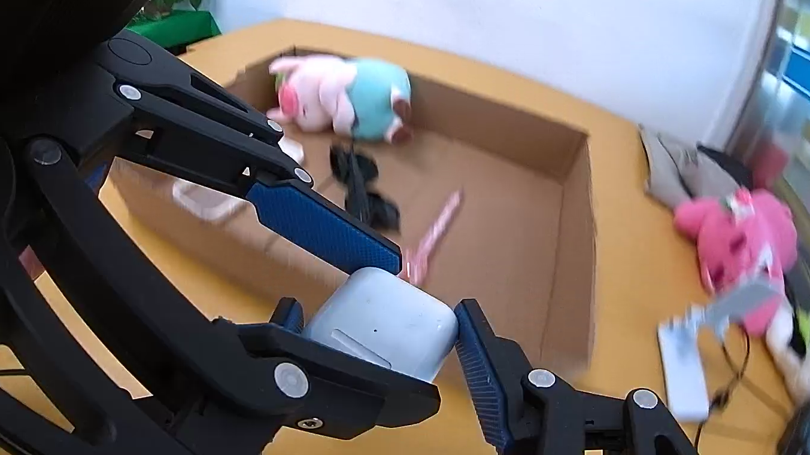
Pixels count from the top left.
Q: Any idea how wide the plush pig at pixel (x=355, y=97) is? (in cm) Reply in plain English.
A: Just about 9.1cm.
Q: Which is closer to the camera if you compare the plush pig at pixel (x=355, y=97) and the cardboard box? Reply in plain English.
A: The cardboard box is closest.
